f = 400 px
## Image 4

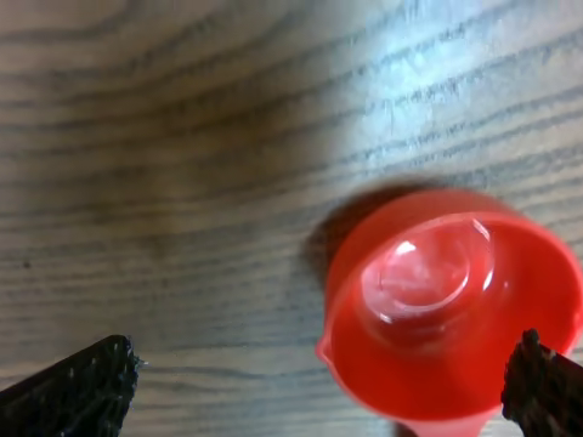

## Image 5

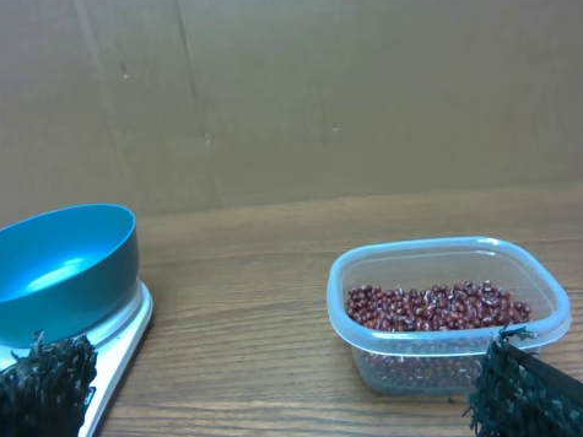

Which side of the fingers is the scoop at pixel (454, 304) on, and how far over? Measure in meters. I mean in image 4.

Right 0.040 m

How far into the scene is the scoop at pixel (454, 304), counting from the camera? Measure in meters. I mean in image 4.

Roughly 0.121 m

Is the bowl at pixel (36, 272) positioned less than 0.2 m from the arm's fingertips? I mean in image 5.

Nope

